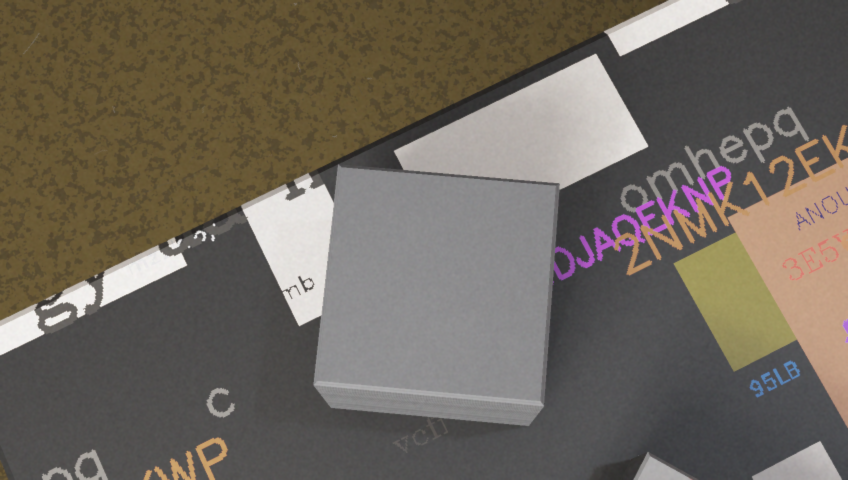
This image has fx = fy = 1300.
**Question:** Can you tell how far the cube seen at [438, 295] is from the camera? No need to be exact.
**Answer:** 283 millimetres

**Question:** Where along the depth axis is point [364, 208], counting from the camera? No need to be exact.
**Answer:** 287 millimetres

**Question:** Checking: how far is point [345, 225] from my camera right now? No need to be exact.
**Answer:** 287 millimetres

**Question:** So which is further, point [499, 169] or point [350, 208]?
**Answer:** point [499, 169]

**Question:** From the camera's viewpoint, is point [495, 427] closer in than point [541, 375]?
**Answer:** no

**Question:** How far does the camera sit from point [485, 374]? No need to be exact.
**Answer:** 279 millimetres

